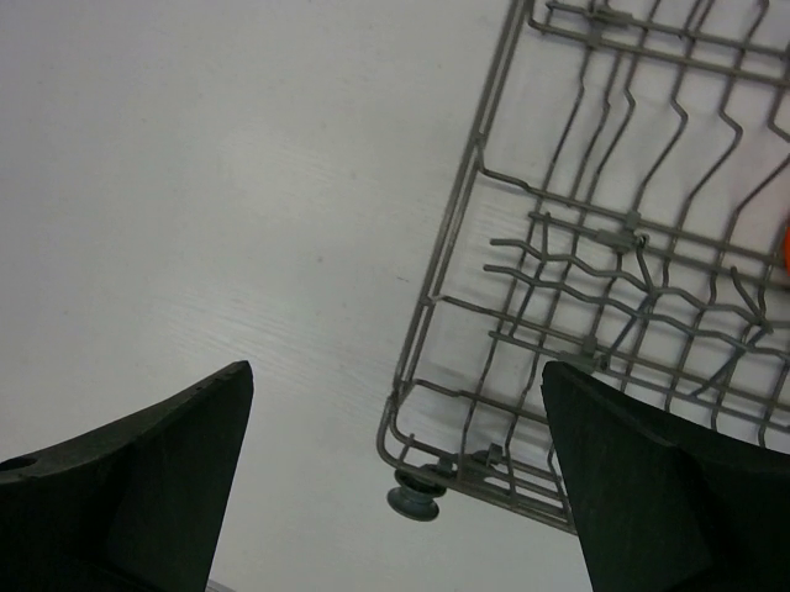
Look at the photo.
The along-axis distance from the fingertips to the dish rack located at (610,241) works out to 14.6 cm.
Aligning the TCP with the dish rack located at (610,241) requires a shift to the right.
